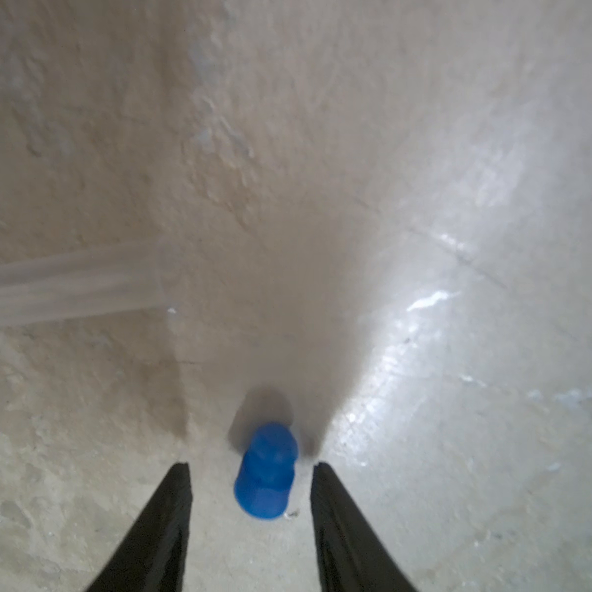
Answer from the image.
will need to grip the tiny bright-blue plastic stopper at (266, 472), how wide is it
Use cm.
1.5 centimetres, roughly.
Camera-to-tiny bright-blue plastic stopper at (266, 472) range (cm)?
About 8.8 centimetres from the camera.
